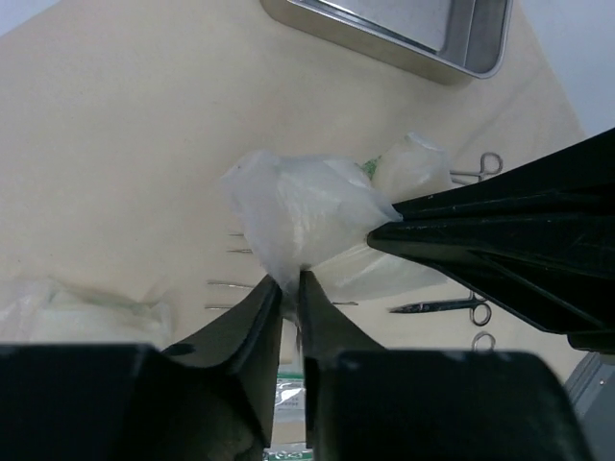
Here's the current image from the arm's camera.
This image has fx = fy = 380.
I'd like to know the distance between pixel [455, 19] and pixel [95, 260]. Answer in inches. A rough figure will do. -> My estimate is 16 inches.
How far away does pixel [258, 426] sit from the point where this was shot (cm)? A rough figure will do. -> 6 centimeters.
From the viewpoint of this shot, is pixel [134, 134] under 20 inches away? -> Yes.
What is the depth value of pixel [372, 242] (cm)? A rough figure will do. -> 14 centimeters or so.
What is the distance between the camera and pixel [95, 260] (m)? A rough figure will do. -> About 0.28 meters.
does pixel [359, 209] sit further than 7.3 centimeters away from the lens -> Yes.
